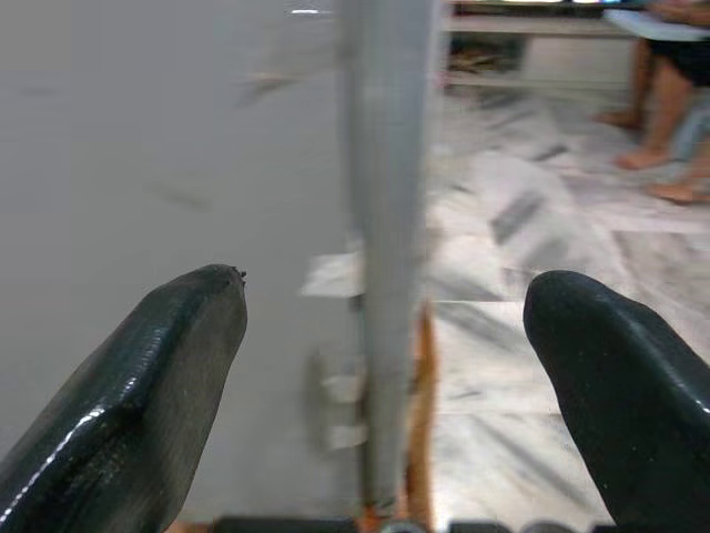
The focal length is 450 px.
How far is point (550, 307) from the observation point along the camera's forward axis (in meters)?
0.090

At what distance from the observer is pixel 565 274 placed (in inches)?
3.77

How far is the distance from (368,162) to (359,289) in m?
0.092

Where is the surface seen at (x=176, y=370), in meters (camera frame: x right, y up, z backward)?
(-0.026, -0.015, -0.065)

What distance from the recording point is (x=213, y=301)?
8.1cm

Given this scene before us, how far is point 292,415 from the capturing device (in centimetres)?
39.0

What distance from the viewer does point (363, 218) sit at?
0.255 meters

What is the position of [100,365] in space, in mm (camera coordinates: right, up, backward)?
(-35, -13, -61)

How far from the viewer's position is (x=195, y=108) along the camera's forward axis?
0.681ft

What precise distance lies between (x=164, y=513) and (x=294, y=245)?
0.664 ft

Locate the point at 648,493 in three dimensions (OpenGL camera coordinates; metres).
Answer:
(0.040, -0.031, -0.063)

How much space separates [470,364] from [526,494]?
27.9 cm

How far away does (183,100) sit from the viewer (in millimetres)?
205

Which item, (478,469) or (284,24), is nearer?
(284,24)

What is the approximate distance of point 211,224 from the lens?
0.832 feet

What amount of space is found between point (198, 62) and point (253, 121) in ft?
0.109

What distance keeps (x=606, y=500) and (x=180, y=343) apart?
71mm

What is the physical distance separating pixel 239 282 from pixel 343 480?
44.3 centimetres

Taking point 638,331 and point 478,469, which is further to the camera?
point 478,469

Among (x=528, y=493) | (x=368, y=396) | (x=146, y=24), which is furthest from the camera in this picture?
(x=528, y=493)

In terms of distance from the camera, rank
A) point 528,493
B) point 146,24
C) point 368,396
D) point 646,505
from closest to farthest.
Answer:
point 646,505
point 146,24
point 368,396
point 528,493

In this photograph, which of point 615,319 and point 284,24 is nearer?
point 615,319

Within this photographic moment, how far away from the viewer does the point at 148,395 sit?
59mm
